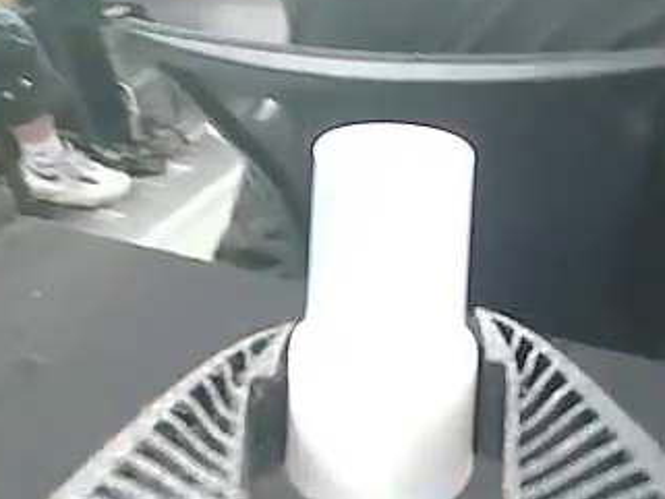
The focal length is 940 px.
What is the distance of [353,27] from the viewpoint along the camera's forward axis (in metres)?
0.69

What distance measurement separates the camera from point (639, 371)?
1.672ft

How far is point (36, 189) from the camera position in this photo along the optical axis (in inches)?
92.43

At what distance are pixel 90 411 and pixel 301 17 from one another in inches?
13.13

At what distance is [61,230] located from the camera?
0.74m

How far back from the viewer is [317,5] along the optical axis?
2.315ft

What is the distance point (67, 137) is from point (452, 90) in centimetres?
197.1

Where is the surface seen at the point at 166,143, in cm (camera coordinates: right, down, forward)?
(-44.0, -28.3, 253.9)

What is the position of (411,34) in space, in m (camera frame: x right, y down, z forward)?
(0.055, -0.153, 0.656)

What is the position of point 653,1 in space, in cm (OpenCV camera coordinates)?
(20.5, -15.9, 57.6)

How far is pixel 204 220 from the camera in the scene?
2222mm

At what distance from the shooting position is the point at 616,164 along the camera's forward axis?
60.9cm

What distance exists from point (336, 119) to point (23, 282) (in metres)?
0.25

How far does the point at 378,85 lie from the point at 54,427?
279 mm

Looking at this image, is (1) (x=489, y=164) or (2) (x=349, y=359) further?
(1) (x=489, y=164)

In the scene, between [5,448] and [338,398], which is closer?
[338,398]

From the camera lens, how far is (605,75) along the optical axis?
56.6 centimetres

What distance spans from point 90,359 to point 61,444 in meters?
0.07

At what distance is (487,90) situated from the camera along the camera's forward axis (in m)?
0.57

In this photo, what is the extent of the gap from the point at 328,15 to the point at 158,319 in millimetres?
256
